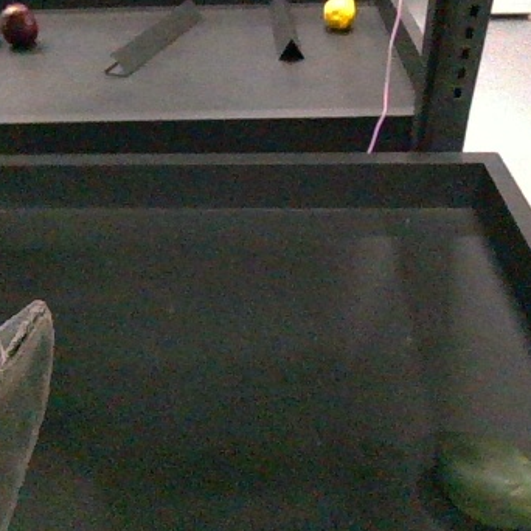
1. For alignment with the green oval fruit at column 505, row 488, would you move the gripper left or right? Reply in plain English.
In the photo, the green oval fruit at column 505, row 488 is found to the right of the gripper.
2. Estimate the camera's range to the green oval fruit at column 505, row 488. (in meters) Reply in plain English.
In this image, the depth of the green oval fruit at column 505, row 488 is roughly 0.443 meters.
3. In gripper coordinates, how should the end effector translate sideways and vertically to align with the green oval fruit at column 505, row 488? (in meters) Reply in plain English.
To center the green oval fruit at column 505, row 488 on the tool axis, the gripper moves 0.172 meters right and 0.339 meters down.
